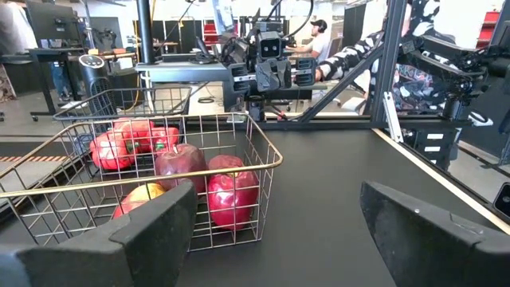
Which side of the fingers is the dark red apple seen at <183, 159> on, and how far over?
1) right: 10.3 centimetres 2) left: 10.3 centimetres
2

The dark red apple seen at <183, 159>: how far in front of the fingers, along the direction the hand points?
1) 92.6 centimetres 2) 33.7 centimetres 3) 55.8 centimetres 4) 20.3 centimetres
4

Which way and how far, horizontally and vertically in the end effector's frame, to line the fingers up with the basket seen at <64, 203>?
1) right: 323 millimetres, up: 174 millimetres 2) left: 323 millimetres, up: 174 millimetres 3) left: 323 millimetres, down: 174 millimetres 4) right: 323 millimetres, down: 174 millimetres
3

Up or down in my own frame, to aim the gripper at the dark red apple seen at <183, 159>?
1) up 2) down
2

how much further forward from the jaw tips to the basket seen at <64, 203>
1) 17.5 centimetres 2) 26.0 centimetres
2

